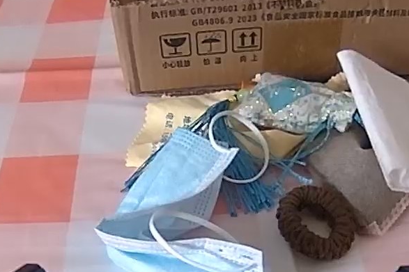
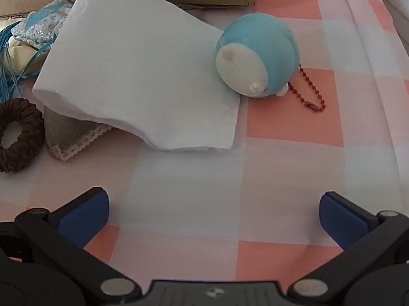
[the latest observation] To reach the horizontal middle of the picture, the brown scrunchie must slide right.
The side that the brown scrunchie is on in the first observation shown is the right.
